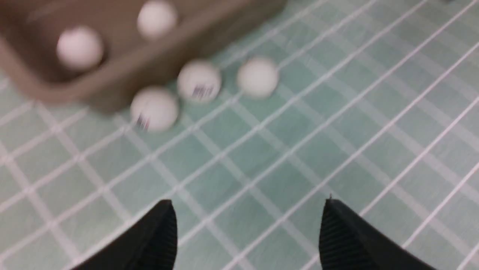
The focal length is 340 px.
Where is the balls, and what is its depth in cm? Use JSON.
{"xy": [199, 81], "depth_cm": 28.9}
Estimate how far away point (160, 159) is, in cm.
28.4
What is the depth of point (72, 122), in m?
0.297
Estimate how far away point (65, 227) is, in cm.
26.5
